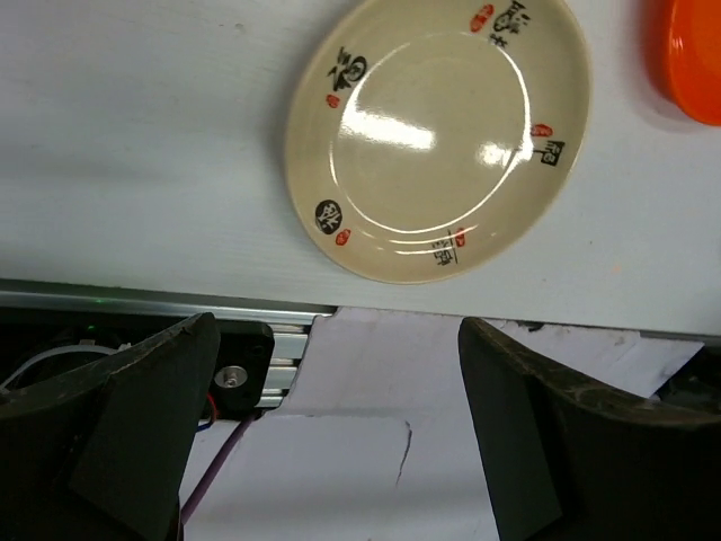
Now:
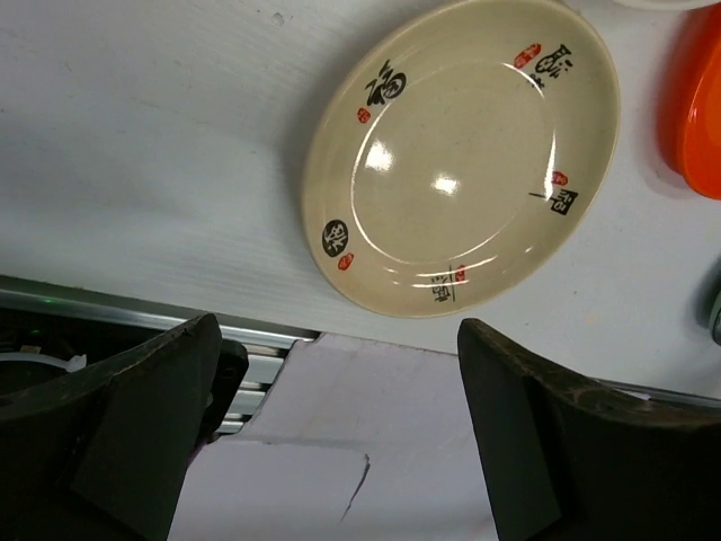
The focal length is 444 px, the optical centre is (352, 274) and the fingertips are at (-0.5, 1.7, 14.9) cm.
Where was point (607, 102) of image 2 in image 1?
[574, 48]
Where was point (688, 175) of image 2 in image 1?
[686, 106]
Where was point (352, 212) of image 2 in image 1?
[342, 191]
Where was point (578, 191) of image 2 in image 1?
[564, 140]
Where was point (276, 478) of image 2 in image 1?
[324, 448]
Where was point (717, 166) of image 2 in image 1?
[720, 92]
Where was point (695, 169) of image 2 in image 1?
[693, 99]
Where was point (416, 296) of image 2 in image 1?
[419, 263]
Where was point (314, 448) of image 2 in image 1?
[354, 417]
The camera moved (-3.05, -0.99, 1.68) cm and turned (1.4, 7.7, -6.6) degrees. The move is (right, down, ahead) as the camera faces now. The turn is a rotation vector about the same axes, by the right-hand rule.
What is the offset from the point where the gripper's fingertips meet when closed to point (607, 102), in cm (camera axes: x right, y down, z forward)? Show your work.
Same point in image 1: (574, 48)
Lens distortion: small
Without the rotation = (574, 48) rotated by (-1.4, -7.7, 6.6) degrees = (524, 96)
Disparity in x = 524 - 607 = -83 px
Pixels from centre = 524 - 352 = 172 px
Depth = (focal length · move right - pixels from centre · move ahead) / disparity = (444 · (-3.05) - 172 · 1.68) / (-83) = (-1354.2 - 288.96) / (-83) = -1643.16 / (-83) = 19.8 cm
Right of the camera ≈ 11.6 cm
Down from the camera ≈ -7.8 cm
From the fingertips = (right, down, depth) - fingertips = (11.6, -7.8, 19.8) - (-0.5, 1.7, 14.9) = (12.1, -9.5, 4.9) cm
Between the fingers? no
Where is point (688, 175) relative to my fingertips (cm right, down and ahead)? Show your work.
Same point in image 1: (686, 106)
Lens distortion: small
Without the rotation = (686, 106) rotated by (-1.4, -7.7, 6.6) degrees = (613, 165)
Disparity in x = 613 - 688 = -75 px
Pixels from centre = 613 - 352 = 261 px
Depth = (focal length · move right - pixels from centre · move ahead) / disparity = (444 · (-3.05) - 261 · 1.68) / (-75) = (-1354.2 - 438.48) / (-75) = -1792.68 / (-75) = 23.9 cm
Right of the camera ≈ 18.4 cm
Down from the camera ≈ -5.4 cm
From the fingertips = (right, down, depth) - fingertips = (18.4, -5.4, 23.9) - (-0.5, 1.7, 14.9) = (18.9, -7.1, 9.0) cm
Between the fingers? no
